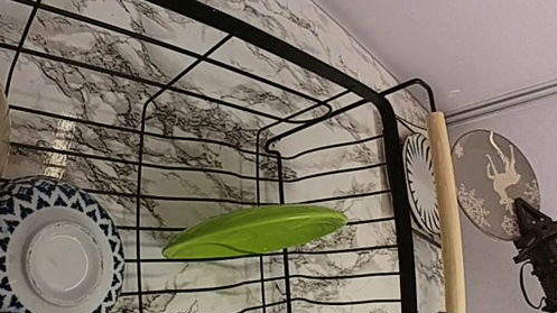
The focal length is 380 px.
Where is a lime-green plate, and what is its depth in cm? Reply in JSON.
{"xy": [261, 230], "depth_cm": 25.2}
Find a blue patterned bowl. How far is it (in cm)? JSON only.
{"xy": [45, 261], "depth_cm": 17.6}
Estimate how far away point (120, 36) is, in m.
0.332
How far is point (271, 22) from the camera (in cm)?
51.1
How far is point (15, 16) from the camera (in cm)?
25.5
